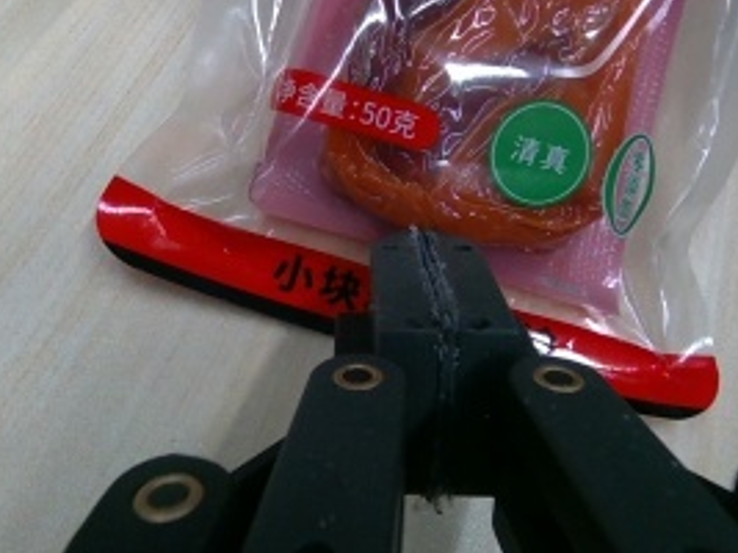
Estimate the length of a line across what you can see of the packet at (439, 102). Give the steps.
Physical size ≈ 12.4 cm
Opposite edges: (196, 53), (732, 163)
Size in pixels = sqrt((732 - 196)^2 + (163 - 53)^2) = 547 px
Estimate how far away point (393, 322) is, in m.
0.073
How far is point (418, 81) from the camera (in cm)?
11.3
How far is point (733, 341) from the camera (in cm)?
12.2
